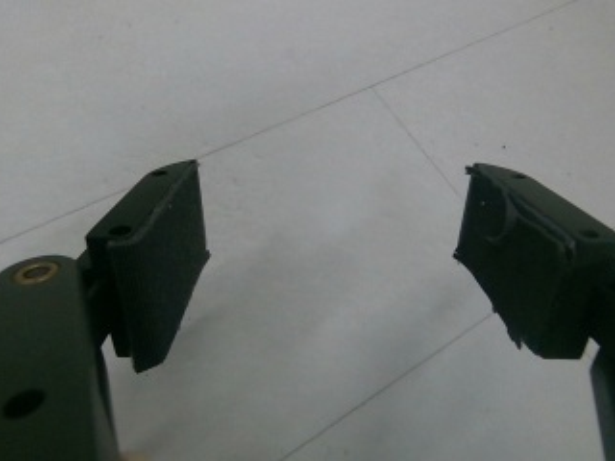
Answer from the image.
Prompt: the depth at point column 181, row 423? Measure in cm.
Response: 11 centimetres.

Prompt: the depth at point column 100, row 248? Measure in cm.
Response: 8 centimetres.

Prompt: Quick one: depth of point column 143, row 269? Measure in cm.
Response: 8 centimetres.

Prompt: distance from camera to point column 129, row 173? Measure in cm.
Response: 13 centimetres.

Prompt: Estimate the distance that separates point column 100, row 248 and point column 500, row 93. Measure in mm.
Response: 156 millimetres.

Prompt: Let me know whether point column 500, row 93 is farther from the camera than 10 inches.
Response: No.

